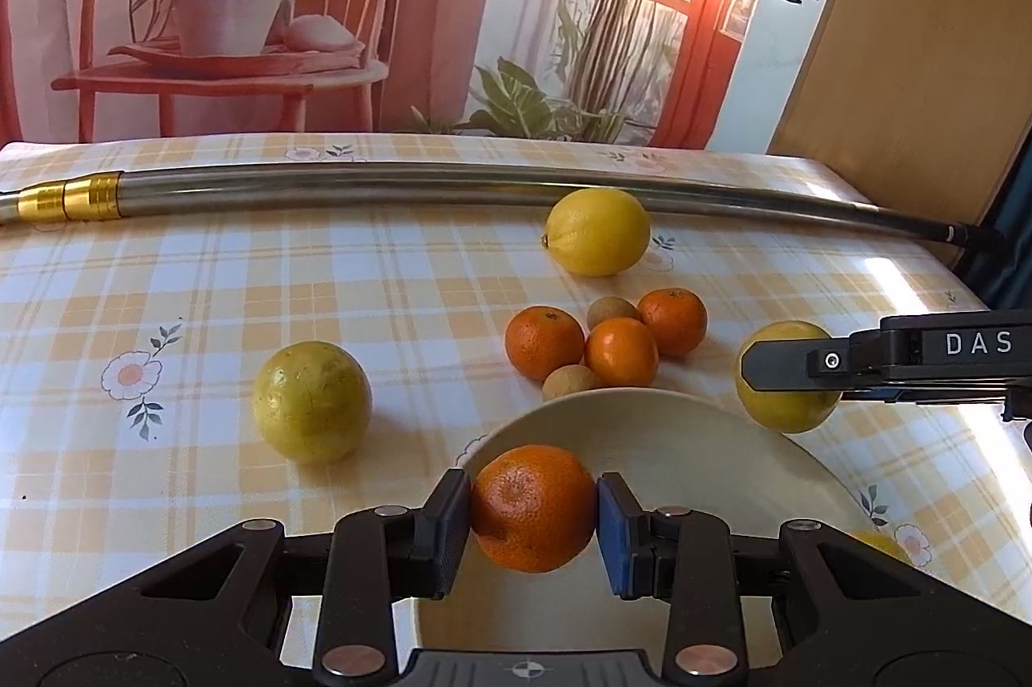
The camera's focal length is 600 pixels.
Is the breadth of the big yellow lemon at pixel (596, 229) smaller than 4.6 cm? No
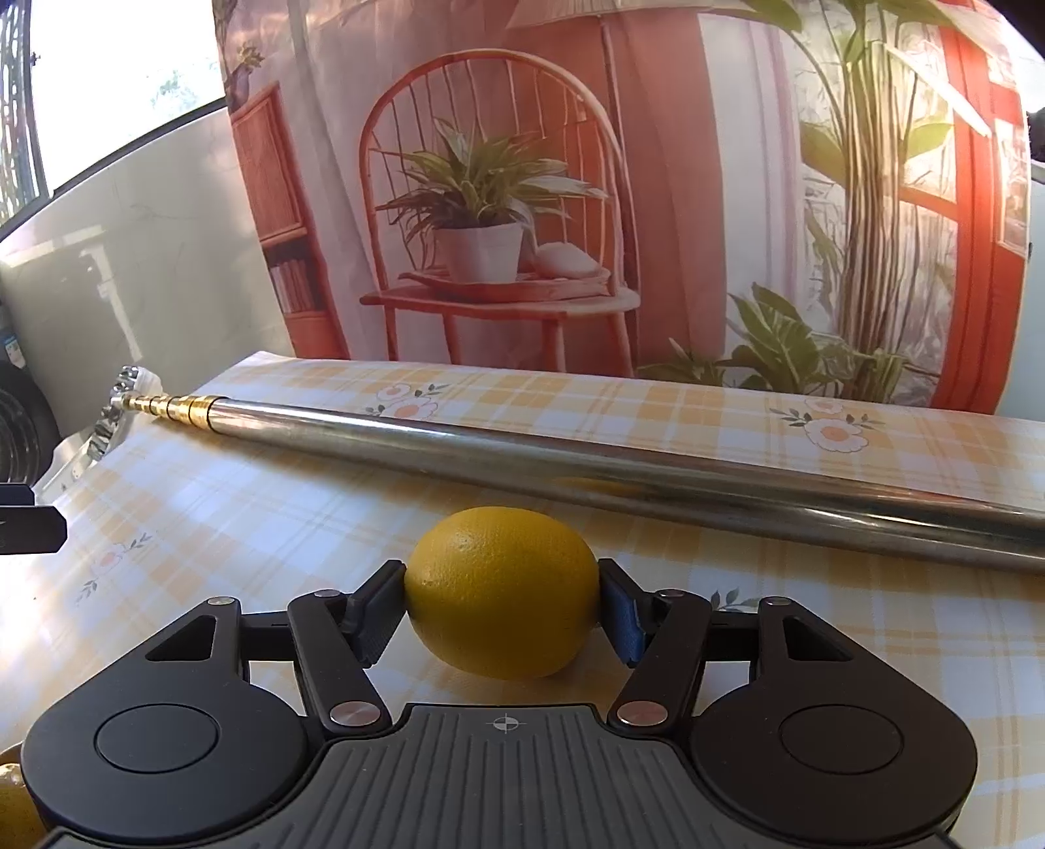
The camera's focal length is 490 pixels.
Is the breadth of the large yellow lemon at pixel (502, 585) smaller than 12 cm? Yes
